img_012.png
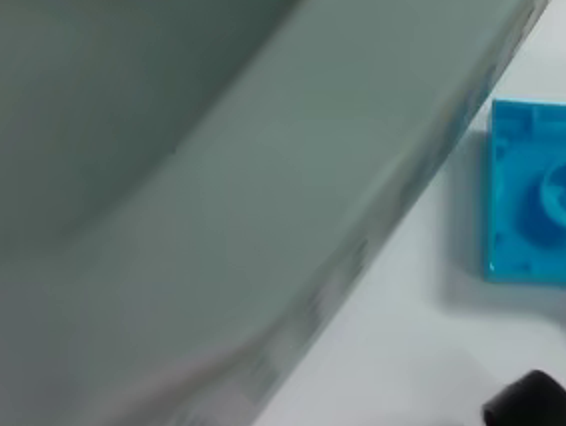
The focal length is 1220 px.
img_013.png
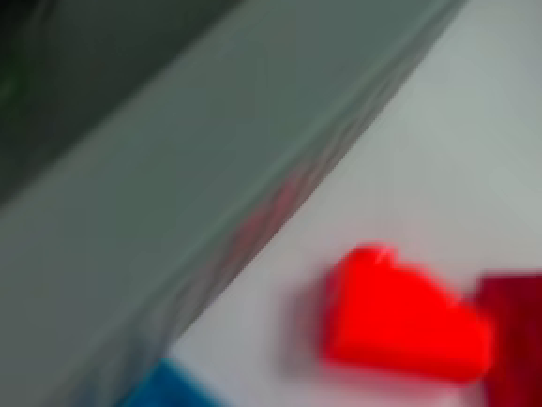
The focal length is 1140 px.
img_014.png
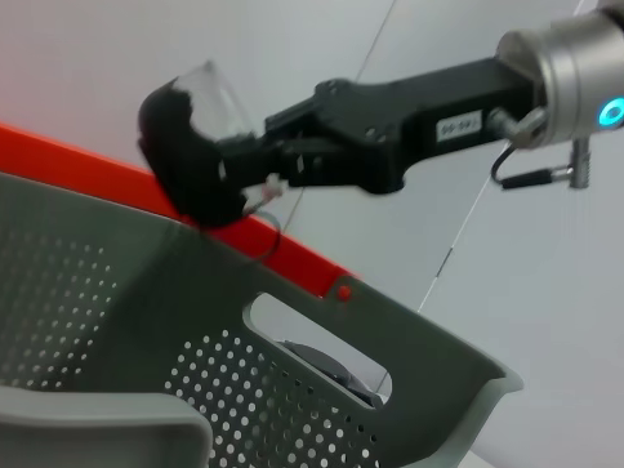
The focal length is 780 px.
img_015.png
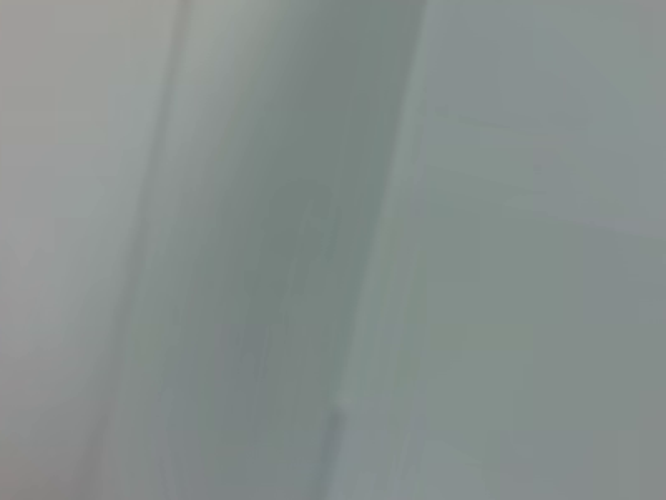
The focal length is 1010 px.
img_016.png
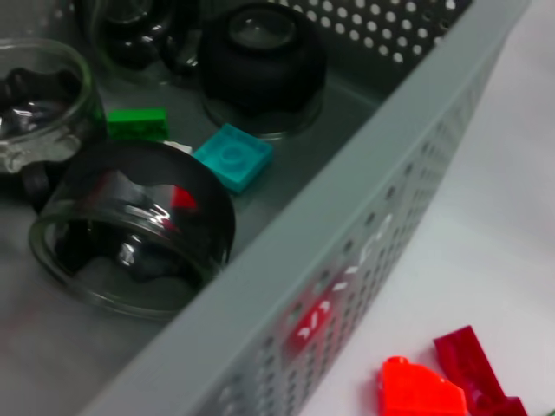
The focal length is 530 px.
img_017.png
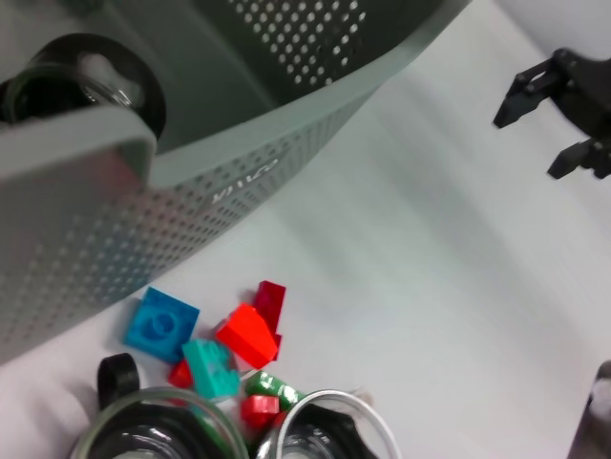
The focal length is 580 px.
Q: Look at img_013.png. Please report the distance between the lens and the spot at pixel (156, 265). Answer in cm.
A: 6.9 cm.
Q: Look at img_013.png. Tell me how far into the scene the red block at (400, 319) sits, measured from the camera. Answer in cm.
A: 22.3 cm.
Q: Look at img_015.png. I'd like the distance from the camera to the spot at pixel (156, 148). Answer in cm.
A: 60.2 cm.
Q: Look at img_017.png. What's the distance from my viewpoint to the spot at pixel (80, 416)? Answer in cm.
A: 28.0 cm.
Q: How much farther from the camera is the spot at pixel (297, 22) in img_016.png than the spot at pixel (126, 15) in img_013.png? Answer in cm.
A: 4.9 cm.
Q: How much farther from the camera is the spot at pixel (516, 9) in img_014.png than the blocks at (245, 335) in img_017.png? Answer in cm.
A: 50.2 cm.
